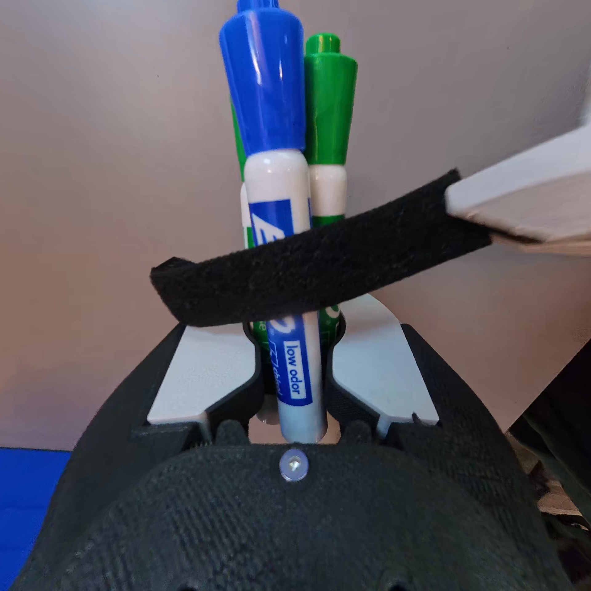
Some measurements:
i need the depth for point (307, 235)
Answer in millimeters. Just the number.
61
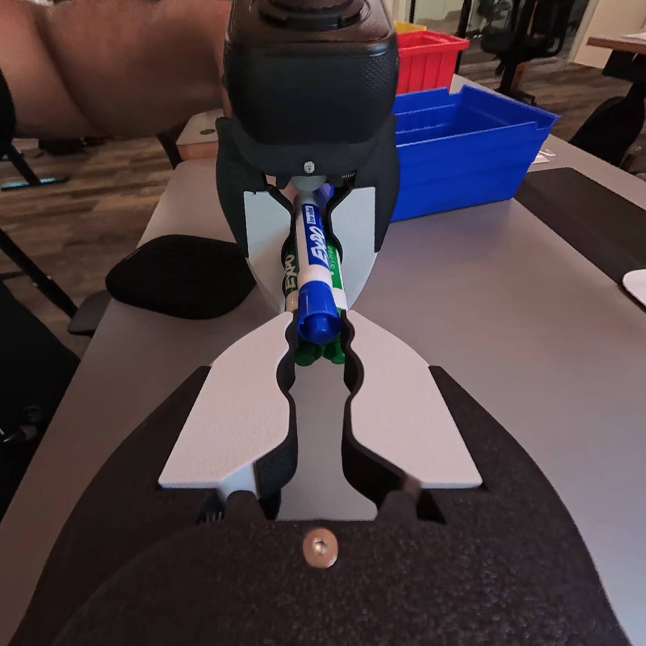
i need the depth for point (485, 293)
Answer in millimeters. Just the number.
327
